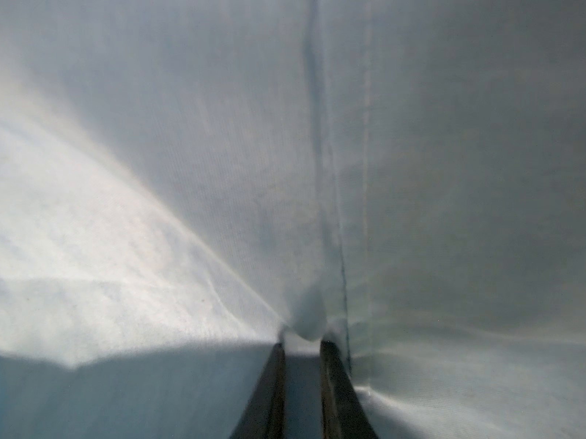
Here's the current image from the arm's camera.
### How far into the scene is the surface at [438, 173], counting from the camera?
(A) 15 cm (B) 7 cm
B

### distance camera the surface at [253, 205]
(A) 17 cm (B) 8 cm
B

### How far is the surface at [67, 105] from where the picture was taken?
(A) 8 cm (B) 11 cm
A

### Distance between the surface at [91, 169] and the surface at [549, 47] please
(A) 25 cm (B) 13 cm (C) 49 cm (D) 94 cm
B

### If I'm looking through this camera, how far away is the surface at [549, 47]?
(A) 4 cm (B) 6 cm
B

